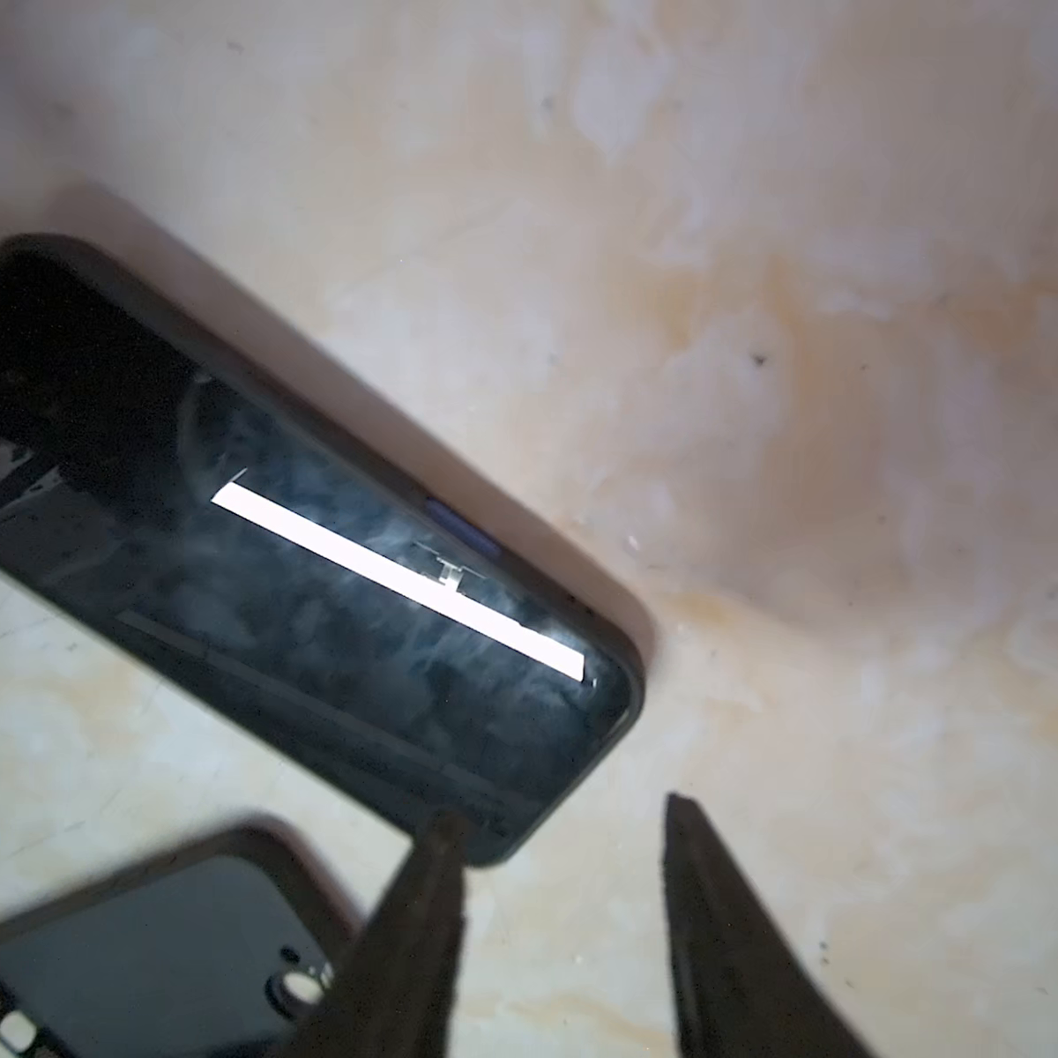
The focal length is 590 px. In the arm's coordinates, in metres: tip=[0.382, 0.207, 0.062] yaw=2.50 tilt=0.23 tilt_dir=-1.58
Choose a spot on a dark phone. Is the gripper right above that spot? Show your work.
Dark phone: pixel (154, 487)
Spot straight below the gripper: (577, 711)
Gap right in the image ≈ -0.091 m
Gap up in the image ≈ 0.045 m
Image right, in the arm's axes = (cos(yaw), sin(yaw)) = (cos(2.50), sin(2.50)) = (-0.801, 0.598)
Image up, in the arm's axes = (-sin(yaw), cos(yaw)) = (-0.598, -0.801)
Move = gap right · image right + gap up · image up = -0.091 · (-0.801, 0.598) + 0.045 · (-0.598, -0.801) = (0.046, -0.090) m
New position = tip + move = (0.382, 0.207) + (0.046, -0.090) = (0.428, 0.117) m
Distance to move = √(0.046² + (-0.090)²) = 0.101 m
Lined up (within 0.02 m)? 0.101 ≥ 0.02, so no
